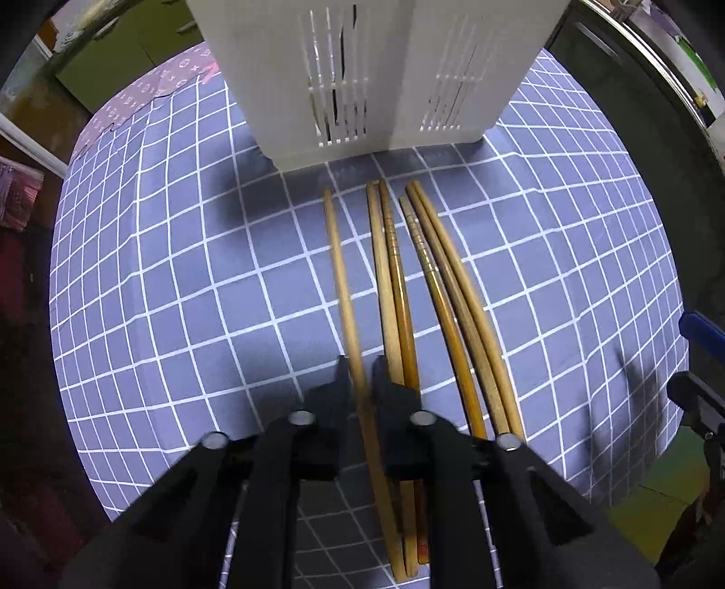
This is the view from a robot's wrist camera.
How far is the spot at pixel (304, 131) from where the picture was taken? I'd say 113 millimeters.
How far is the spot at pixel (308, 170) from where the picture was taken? I'd say 144 millimeters.
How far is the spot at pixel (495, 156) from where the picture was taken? I'd say 147 millimeters.
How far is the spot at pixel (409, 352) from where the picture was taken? I'd say 127 millimeters.
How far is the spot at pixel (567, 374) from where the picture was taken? I'd say 128 millimeters.
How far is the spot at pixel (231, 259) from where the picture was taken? I'd say 137 millimeters.
